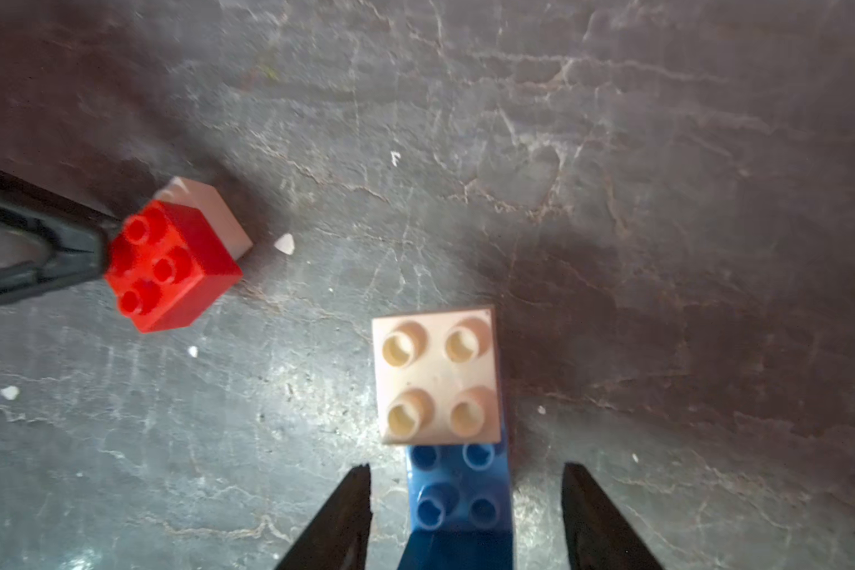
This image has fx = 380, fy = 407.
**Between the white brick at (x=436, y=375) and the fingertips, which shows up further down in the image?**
The fingertips.

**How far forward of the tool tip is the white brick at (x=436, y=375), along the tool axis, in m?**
0.013 m.

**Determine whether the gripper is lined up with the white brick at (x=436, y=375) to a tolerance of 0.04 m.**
Yes.

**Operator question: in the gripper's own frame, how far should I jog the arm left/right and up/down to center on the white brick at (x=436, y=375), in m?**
Left 0.007 m, up 0.024 m.

